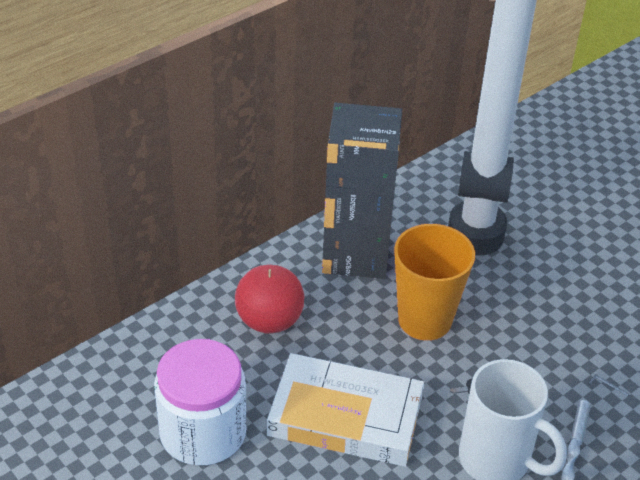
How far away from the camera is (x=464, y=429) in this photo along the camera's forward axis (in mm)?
1159

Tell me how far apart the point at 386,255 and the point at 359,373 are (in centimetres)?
16.7

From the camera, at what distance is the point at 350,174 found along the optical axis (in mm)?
1257

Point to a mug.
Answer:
(502, 436)

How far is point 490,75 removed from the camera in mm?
1238

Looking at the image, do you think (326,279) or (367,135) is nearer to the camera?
(367,135)

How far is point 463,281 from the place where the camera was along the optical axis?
1.237m

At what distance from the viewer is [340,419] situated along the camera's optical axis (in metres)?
1.185

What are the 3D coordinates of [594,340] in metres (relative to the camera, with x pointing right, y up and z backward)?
(0.305, -0.112, -1.308)

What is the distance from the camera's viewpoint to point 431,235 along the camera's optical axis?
4.202ft

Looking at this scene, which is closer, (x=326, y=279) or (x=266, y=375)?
(x=266, y=375)

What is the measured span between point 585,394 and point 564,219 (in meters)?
0.272

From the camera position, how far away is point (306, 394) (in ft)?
3.957

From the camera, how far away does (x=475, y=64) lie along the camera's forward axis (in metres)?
1.983

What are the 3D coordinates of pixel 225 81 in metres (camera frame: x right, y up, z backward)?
(-0.128, 0.215, -1.596)

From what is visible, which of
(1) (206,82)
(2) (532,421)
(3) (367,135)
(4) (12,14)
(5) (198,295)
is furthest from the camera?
(4) (12,14)

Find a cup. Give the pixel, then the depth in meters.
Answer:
[427,296], 1.237 meters

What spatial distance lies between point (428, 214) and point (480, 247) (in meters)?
0.093

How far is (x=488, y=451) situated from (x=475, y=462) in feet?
0.096
